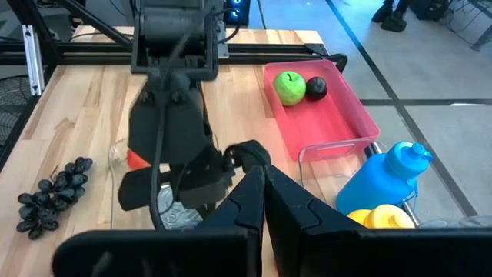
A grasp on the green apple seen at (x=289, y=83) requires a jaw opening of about seven centimetres.
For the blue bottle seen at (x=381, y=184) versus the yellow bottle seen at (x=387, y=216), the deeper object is the blue bottle.
